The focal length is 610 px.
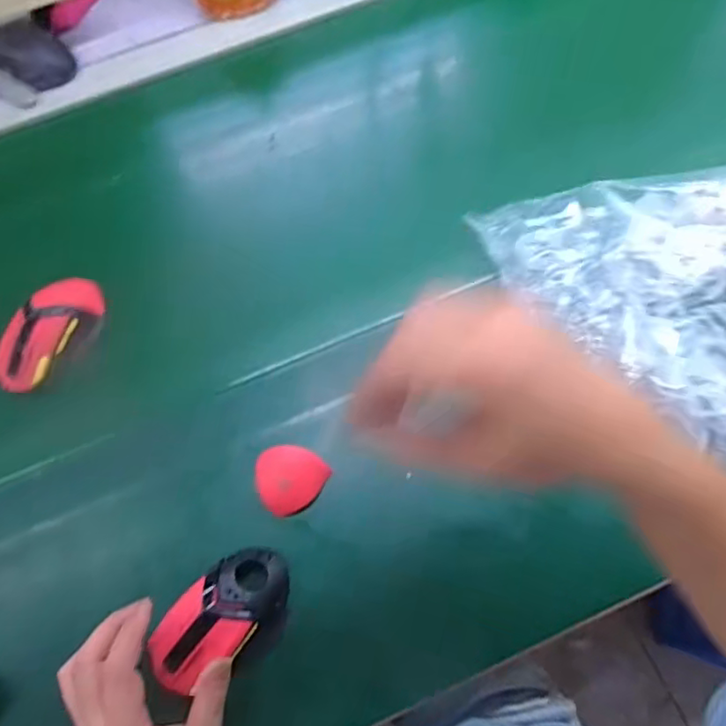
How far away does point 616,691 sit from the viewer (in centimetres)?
100.7

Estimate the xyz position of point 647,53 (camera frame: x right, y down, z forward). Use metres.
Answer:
(0.366, -0.399, 0.781)

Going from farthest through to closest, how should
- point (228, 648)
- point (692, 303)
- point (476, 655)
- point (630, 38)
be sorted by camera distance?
point (630, 38) → point (692, 303) → point (476, 655) → point (228, 648)

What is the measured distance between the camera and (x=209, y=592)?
469 mm

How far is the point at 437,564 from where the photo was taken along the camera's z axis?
49.8 cm

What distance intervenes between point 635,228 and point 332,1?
1.441 feet

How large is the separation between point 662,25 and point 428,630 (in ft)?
2.555

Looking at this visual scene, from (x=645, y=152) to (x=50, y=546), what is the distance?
85.1 cm

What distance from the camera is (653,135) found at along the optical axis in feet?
2.667

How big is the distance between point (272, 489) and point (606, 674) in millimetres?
827

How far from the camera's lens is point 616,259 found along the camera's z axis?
54.5cm

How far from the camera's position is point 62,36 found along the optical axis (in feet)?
2.287

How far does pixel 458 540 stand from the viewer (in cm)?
50.0

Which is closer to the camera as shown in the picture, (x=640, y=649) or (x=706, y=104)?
(x=706, y=104)

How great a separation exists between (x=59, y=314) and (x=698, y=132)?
80.2cm

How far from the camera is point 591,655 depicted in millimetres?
1037

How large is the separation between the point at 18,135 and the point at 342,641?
24.65 inches

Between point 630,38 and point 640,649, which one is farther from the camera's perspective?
point 640,649

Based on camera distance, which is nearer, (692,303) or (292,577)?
(292,577)

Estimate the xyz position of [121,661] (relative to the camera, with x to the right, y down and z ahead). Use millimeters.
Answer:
(-160, 198, 402)

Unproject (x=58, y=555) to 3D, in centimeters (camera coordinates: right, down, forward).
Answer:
(-27.4, 17.4, 54.7)

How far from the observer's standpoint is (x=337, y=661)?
48.8cm

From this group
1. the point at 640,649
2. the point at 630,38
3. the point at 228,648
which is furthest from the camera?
the point at 640,649
